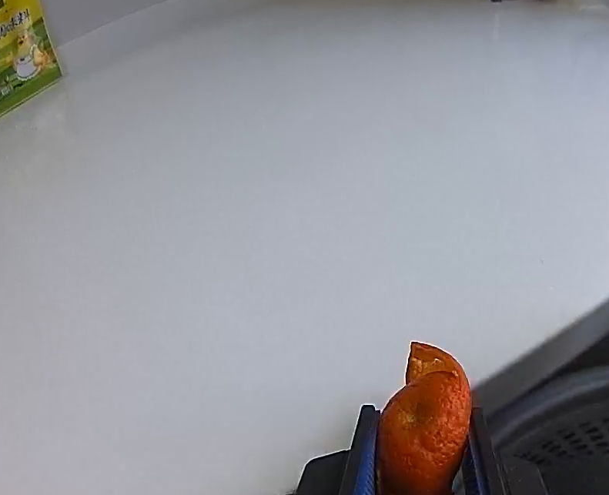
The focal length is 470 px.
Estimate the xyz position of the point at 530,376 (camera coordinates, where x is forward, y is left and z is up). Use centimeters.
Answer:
(15.9, -8.4, -4.8)

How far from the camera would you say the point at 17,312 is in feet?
0.695

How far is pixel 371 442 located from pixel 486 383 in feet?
0.201

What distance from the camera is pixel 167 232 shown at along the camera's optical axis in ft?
0.748

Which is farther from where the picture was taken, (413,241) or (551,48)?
(551,48)

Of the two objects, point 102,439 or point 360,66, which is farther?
point 360,66

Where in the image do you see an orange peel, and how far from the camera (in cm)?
(426, 446), 9.5 cm

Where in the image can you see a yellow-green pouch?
[6,45]

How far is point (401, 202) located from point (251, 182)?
0.265ft

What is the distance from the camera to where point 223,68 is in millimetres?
390

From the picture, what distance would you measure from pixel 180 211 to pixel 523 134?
0.191 meters

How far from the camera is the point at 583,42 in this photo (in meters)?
0.352

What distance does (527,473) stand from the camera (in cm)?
7.9

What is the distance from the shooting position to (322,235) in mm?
204

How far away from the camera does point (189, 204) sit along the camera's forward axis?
0.242 m

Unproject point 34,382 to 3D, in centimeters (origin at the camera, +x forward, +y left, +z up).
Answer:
(17.6, 12.2, -5.3)

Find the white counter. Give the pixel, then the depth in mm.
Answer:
[268, 188], 238 mm

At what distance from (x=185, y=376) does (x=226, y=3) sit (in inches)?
21.64

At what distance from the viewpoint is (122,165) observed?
0.294 meters
